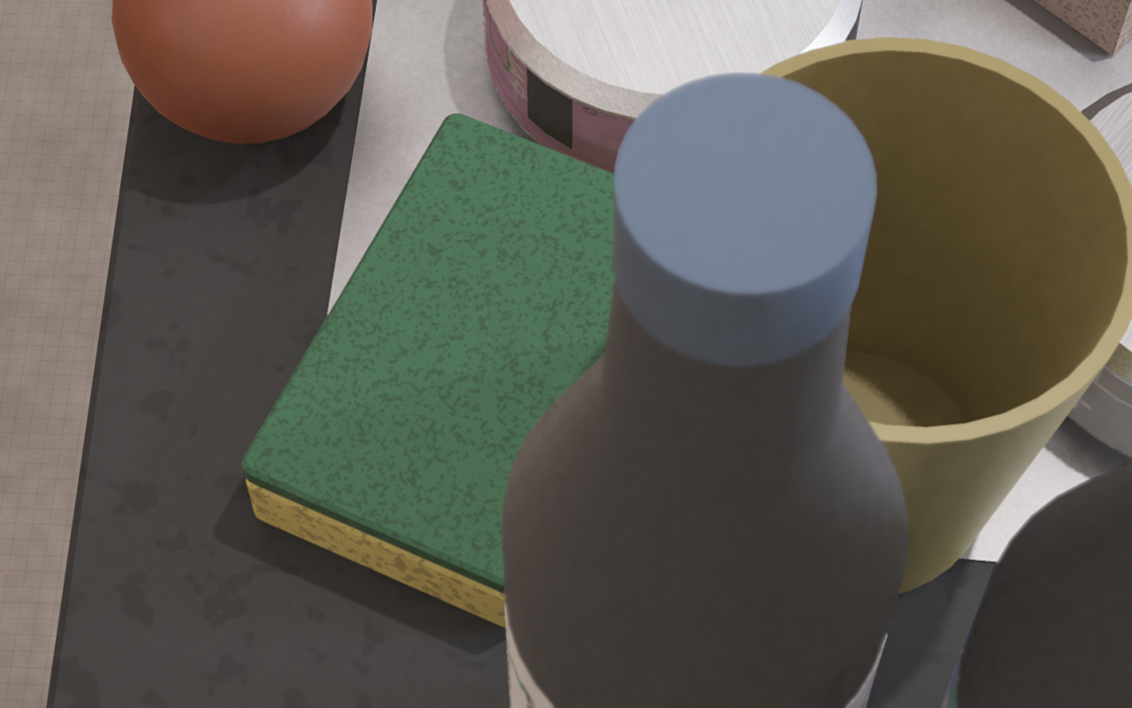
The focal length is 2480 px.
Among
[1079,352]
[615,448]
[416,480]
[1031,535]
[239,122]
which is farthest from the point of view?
[239,122]

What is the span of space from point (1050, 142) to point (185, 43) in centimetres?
18.2

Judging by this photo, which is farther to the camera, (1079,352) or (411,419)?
(411,419)

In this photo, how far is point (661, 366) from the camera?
29.9 centimetres

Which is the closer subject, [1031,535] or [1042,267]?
[1031,535]

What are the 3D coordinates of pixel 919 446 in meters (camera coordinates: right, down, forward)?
(0.060, 0.016, 0.419)

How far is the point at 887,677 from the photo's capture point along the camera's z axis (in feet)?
1.641

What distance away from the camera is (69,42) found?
133.2 centimetres

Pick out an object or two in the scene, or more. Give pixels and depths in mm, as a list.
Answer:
- sponge [442, 364]: 506 mm

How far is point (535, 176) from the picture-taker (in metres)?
0.528

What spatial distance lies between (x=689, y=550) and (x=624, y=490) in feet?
0.038

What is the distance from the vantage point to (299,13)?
519 mm

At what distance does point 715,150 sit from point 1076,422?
256 millimetres

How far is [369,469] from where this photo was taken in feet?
1.622

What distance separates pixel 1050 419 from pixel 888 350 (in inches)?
3.96

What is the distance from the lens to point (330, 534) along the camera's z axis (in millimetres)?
502

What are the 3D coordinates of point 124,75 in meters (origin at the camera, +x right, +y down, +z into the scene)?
(-0.236, -0.148, 1.321)

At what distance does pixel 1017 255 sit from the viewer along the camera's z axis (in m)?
0.481
